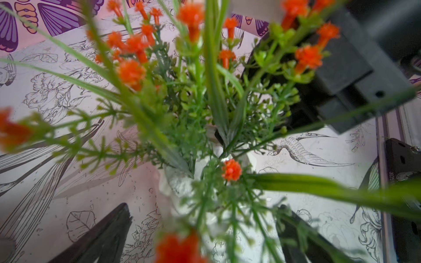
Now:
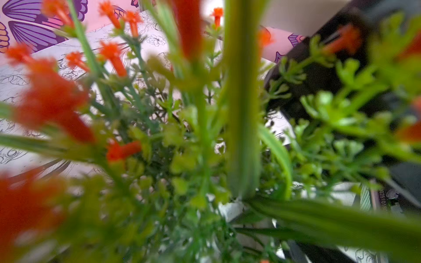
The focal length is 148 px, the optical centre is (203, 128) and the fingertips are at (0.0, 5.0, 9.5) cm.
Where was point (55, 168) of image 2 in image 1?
[85, 135]
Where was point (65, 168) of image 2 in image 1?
[93, 136]
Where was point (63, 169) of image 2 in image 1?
[91, 136]
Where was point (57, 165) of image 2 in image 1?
[83, 134]
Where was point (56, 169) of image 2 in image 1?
[85, 135]
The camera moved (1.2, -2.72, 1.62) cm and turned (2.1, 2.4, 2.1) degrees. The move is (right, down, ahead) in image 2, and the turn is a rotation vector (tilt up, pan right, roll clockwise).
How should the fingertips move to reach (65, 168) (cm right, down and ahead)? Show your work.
In image 1: (93, 136)
Lens distortion: small
With the camera's turn undone = (93, 136) rotated by (-2.1, -2.4, -2.1) degrees = (83, 146)
Parallax in y = 146 - 168 = -22 px
Pixels from centre = 146 - 128 = 18 px
Depth = (focal length * move down - pixels from centre * move ahead) / parallax = (148 * (-2.72) - 18 * 1.62) / (-22) = (-402.56 - 29.16) / (-22) = -431.72 / (-22) = 19.6 cm
Right of the camera ~ -18.4 cm
Down from the camera ~ 5.0 cm
Offset = (right, down, depth) - fingertips = (-18.4, 5.0, 19.6) - (0.0, 5.0, 9.5) = (-18.4, 0.0, 10.1) cm
Between the fingers? no
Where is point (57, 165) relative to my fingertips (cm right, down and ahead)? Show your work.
In image 1: (83, 134)
Lens distortion: small, but non-square pixels can throw off triangulation
Depth ~ 20.6 cm
Right of the camera ~ -20.5 cm
Down from the camera ~ 4.8 cm
Offset = (right, down, depth) - fingertips = (-20.5, 4.8, 20.6) - (0.0, 5.0, 9.5) = (-20.5, -0.2, 11.1) cm
Between the fingers? no
